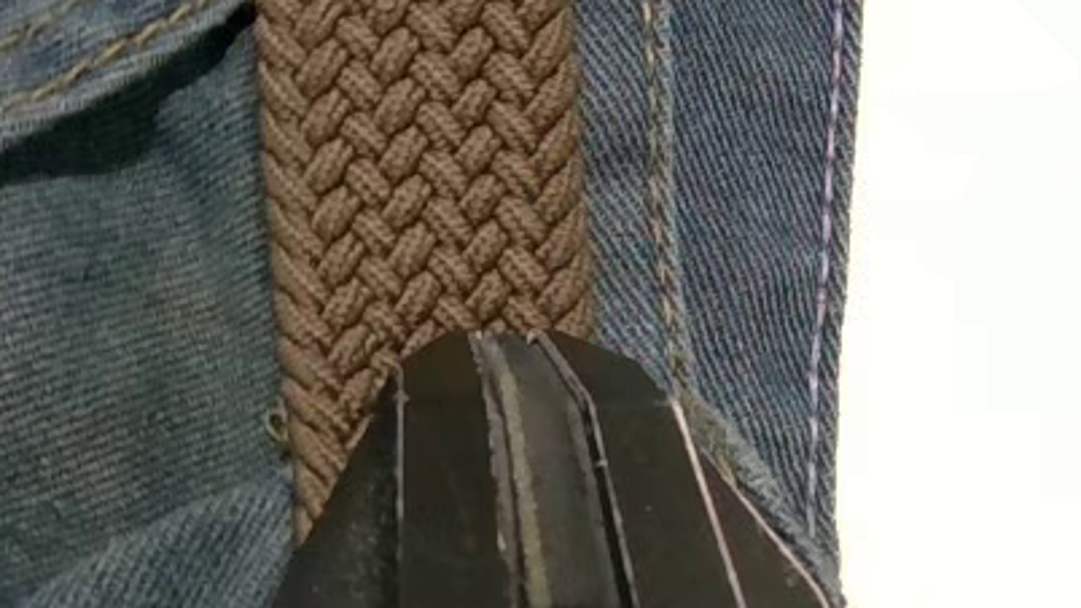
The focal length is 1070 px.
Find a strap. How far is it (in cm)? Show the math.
Position in the image: (415, 100)
Edge pixels: (268, 182), (582, 163)
Size in the image = sqrt((582 - 268)^2 + (182 - 163)^2) = 315 px
Physical size: about 2.9 cm
Distance = focal length * physical size / size in the image = 1070 * 2.9 / 315 = 9.9 cm
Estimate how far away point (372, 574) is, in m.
0.063
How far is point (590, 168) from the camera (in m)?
0.102
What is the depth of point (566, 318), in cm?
9.8
